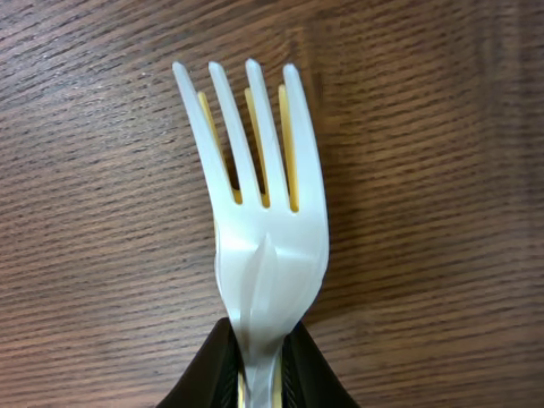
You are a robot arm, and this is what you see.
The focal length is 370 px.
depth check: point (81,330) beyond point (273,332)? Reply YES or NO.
YES
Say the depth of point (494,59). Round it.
8 centimetres
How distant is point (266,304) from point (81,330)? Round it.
6 centimetres
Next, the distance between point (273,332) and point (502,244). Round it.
6 centimetres
